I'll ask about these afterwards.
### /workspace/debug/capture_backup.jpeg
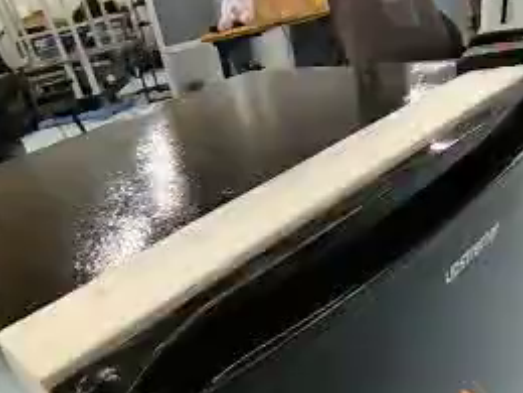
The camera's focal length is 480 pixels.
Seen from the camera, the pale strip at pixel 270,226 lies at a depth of 21.8 cm.
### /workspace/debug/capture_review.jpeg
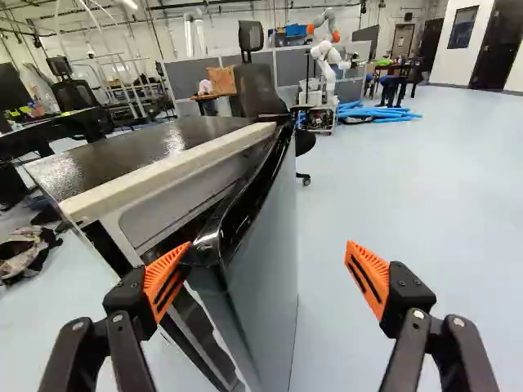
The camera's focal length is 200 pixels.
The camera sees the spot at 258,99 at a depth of 157.1 cm.
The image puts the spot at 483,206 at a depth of 134.4 cm.
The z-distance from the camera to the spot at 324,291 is 93.0 cm.
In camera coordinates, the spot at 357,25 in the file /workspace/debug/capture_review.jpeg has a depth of 670.5 cm.
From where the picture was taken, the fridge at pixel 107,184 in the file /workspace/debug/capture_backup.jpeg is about 33.5 cm away.
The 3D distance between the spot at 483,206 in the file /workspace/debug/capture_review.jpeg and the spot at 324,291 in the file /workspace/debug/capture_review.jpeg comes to 138.5 cm.
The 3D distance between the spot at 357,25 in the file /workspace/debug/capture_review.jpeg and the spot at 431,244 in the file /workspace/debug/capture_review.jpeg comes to 887.2 cm.
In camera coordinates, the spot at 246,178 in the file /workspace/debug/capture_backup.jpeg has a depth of 29.0 cm.
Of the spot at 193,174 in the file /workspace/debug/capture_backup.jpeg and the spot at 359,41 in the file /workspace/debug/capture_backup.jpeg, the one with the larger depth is the spot at 359,41 in the file /workspace/debug/capture_backup.jpeg.
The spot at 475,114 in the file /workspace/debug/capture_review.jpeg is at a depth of 325.7 cm.
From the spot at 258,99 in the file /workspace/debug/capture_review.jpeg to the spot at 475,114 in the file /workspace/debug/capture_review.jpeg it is 411.2 cm.
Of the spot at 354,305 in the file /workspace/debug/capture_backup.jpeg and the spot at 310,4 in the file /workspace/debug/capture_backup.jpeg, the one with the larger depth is the spot at 310,4 in the file /workspace/debug/capture_backup.jpeg.
